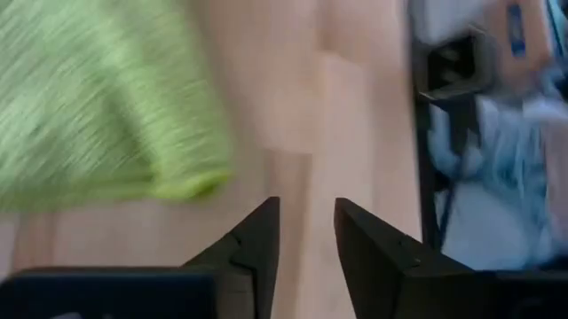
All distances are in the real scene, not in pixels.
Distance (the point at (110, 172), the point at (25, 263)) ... 4cm
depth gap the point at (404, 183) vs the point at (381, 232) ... 12cm
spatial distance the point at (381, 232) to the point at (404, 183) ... 14cm
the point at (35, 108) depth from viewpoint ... 10cm
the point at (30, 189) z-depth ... 9cm
